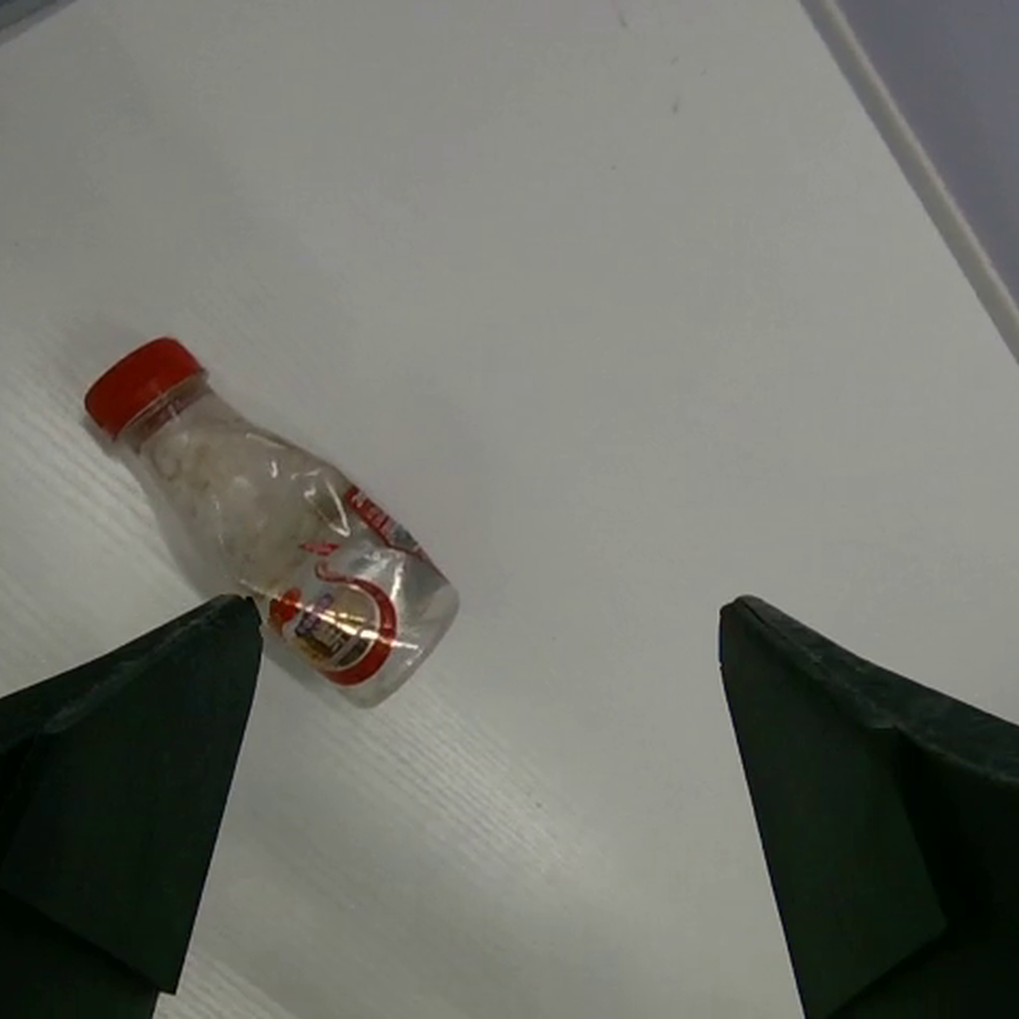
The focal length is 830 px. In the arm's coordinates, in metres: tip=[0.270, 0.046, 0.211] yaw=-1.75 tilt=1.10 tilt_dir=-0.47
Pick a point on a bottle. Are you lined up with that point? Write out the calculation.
Bottle: at (342, 584)
Going straight down, the gripper lands at: (283, 621)
Gap right in the picture ~ 0.021 m
Gap up in the picture ~ 0.013 m
Picture right, in the arm's axes = (cos(yaw), sin(yaw)) = (cos(-1.75), sin(-1.75)) = (-0.178, -0.984)
Picture up, in the arm's axes = (-sin(yaw), cos(yaw)) = (0.984, -0.178)
Move = gap right * picture right + gap up * picture up = 0.021 * (-0.178, -0.984) + 0.013 * (0.984, -0.178) = (0.009, -0.023) m
New position = tip + move = (0.270, 0.046) + (0.009, -0.023) = (0.279, 0.023) m
Distance to move = sqrt(0.009**2 + (-0.023)**2) = 0.025 m
Lined up (within 0.02 m)? 0.025 >= 0.02, so no
